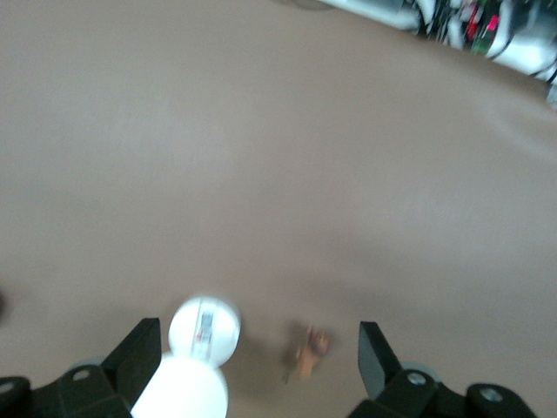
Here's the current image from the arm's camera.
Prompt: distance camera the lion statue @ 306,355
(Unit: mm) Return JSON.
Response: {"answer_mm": 570}

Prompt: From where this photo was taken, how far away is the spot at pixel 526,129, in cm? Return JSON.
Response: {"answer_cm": 60.5}

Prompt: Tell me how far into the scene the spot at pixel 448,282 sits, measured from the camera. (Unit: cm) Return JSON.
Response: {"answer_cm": 62.1}

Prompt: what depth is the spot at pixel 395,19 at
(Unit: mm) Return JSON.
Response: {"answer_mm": 566}

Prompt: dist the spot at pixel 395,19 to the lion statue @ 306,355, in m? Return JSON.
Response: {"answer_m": 0.589}

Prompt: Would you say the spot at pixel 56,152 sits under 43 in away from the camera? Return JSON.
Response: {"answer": true}

